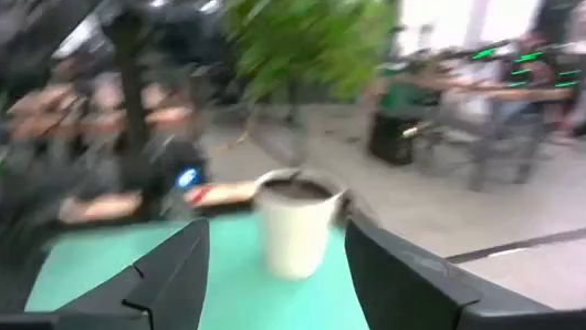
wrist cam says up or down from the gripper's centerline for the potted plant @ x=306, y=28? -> up
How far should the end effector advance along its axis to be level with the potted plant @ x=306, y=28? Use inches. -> 14.1
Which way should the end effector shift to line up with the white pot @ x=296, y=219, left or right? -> right
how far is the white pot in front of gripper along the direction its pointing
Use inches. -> 14.6
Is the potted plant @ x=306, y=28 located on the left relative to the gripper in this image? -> no
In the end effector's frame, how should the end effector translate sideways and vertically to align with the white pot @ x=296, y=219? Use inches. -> right 2.0; down 7.2
